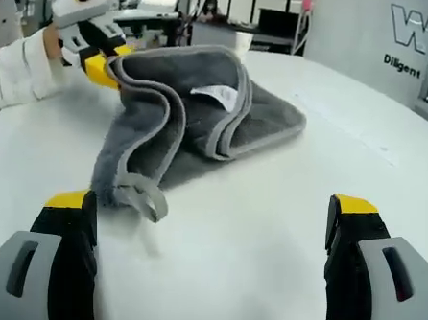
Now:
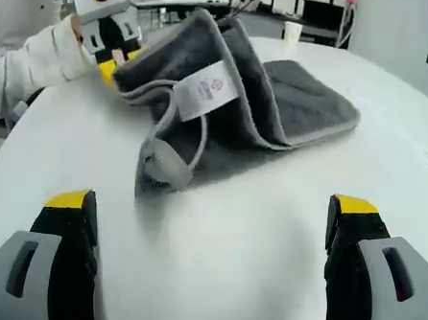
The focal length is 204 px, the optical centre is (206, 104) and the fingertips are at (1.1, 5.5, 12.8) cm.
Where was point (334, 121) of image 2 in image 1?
[278, 127]
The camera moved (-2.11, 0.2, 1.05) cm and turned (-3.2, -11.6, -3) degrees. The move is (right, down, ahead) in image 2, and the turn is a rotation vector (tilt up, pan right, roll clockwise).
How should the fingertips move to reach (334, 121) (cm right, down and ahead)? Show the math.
Match in image 1: (278, 127)
Lens distortion: too large to triangulate
Depth ≈ 21.2 cm
Right of the camera ≈ 15.5 cm
Down from the camera ≈ 2.1 cm
From the fingertips = (right, down, depth) - fingertips = (15.5, 2.1, 21.2) - (1.1, 5.5, 12.8) = (14.4, -3.4, 8.4) cm
Between the fingers? no
